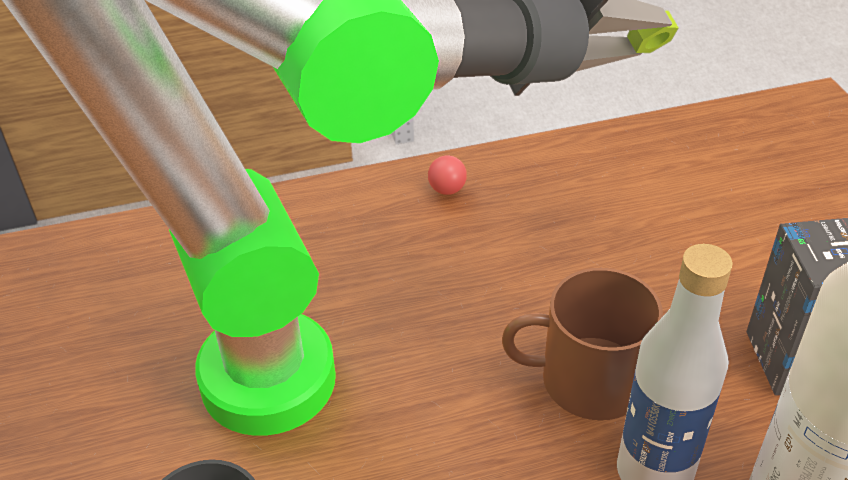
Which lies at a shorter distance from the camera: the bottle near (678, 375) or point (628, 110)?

The bottle near (678, 375).

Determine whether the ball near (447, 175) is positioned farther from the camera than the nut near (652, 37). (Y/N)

Y.

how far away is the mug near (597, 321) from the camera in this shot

85.7 cm.

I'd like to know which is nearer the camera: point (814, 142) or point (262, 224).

Point (262, 224).

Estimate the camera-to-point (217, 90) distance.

214.6 cm.

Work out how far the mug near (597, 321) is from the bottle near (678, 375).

19.9 cm.

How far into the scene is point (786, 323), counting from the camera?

79.1 cm.

